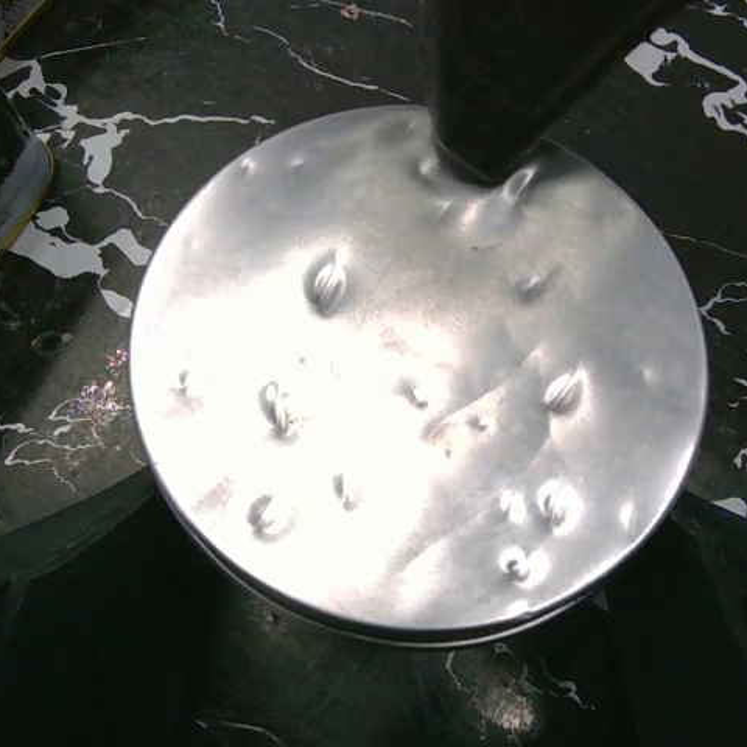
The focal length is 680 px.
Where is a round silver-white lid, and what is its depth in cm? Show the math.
Pixel: (422, 374)
Opposite edges: (139, 297), (693, 458)
Apparent size = √((693 − 139)² + (458 − 297)²) = 577 px
True size ≈ 7.9 cm
Distance = focal length × true size ÷ apparent size = 680 × 7.9 ÷ 577 = 9.3 cm
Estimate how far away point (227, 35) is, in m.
0.201
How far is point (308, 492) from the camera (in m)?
0.085
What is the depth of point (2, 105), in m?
0.154
